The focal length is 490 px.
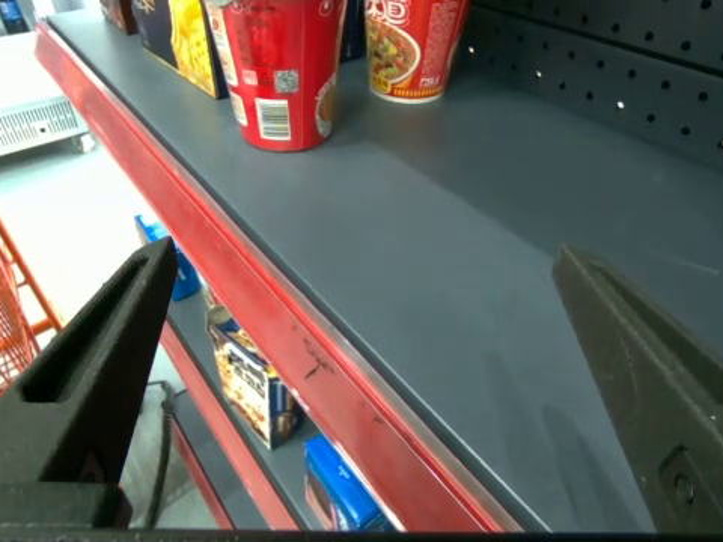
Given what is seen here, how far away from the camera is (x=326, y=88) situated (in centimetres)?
35.3

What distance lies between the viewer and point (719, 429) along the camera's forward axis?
0.07 metres

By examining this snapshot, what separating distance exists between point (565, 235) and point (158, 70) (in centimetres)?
39.8

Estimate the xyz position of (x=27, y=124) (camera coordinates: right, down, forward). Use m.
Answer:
(-1.162, -0.513, 1.645)

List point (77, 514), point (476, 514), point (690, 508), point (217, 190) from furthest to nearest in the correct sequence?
point (217, 190)
point (476, 514)
point (690, 508)
point (77, 514)

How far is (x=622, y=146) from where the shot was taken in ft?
1.29

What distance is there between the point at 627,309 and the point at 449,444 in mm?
132

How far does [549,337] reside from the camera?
0.25 meters

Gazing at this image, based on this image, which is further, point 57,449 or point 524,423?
point 524,423

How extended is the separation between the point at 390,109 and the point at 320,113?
8.6 centimetres

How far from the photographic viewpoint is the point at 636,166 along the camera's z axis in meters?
0.37

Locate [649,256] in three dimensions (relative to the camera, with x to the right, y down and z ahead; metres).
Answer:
(0.170, -0.009, 0.301)

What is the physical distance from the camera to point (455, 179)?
351 mm

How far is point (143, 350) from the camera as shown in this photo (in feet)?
0.32

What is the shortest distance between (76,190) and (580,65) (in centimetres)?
168.4

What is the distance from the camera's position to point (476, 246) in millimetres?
300

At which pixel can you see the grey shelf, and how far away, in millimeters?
(457,226), 313 millimeters

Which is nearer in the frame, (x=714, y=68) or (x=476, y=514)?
(x=476, y=514)
